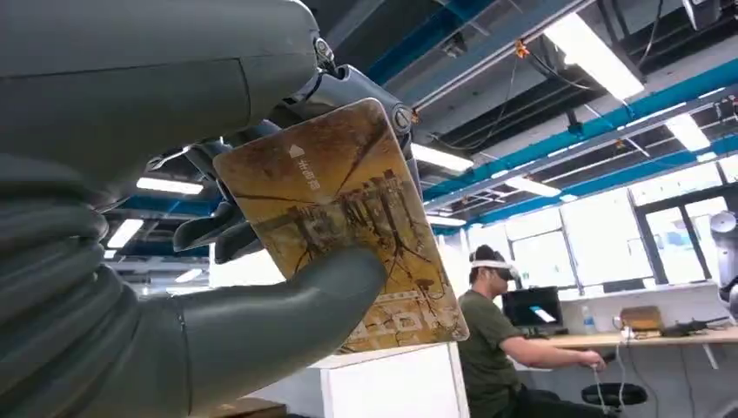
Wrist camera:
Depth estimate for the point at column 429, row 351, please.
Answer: 47.9 centimeters
